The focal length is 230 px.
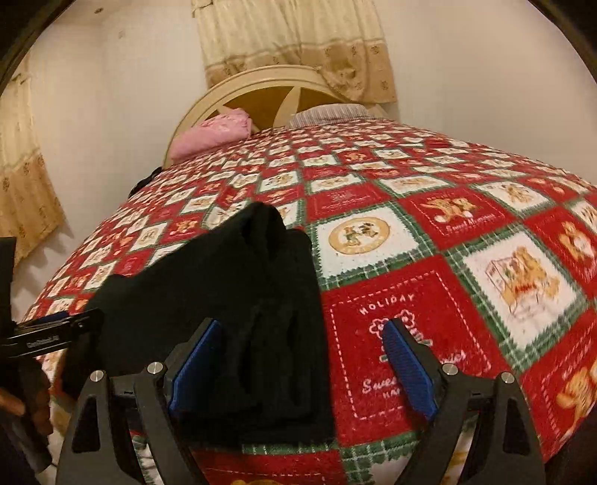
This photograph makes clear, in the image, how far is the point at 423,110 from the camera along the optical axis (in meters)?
1.435

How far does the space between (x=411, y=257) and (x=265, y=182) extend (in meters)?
0.367

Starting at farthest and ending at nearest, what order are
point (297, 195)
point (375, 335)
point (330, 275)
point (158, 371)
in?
point (297, 195) > point (330, 275) > point (375, 335) > point (158, 371)

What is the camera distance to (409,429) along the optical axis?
0.073 m

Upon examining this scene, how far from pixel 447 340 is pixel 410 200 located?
150 mm

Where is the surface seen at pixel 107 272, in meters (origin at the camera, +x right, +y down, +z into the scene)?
(-0.355, 0.029, 0.310)

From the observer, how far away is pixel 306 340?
4.72 inches

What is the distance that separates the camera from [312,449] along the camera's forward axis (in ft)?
0.269

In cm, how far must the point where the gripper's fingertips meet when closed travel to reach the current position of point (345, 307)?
2.7

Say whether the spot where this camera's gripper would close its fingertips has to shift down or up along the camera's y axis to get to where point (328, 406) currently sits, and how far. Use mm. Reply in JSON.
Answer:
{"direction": "down", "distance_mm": 35}

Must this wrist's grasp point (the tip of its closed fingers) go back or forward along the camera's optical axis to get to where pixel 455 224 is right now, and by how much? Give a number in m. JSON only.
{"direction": "forward", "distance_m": 0.022}

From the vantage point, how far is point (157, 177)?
118.0cm

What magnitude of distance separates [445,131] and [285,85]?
140.0 centimetres

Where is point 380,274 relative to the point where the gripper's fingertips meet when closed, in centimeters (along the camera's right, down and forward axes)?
(5.1, -2.5, 1.4)

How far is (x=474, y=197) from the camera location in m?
0.172

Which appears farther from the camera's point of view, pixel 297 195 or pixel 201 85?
pixel 201 85

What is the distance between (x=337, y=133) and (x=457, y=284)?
3.043ft

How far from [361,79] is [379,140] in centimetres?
118.7

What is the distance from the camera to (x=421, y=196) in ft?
0.672

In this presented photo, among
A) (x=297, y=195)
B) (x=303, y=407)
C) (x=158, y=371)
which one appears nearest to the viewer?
(x=158, y=371)

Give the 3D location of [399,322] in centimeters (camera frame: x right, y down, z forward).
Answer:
(4.7, 3.2, 10.0)

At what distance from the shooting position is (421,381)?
0.065m

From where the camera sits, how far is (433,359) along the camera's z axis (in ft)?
0.233

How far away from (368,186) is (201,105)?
1802 millimetres

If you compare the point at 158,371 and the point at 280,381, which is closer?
the point at 158,371

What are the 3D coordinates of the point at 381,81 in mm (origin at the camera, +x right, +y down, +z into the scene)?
(634, -1370, 1325)

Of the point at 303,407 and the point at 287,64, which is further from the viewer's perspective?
the point at 287,64
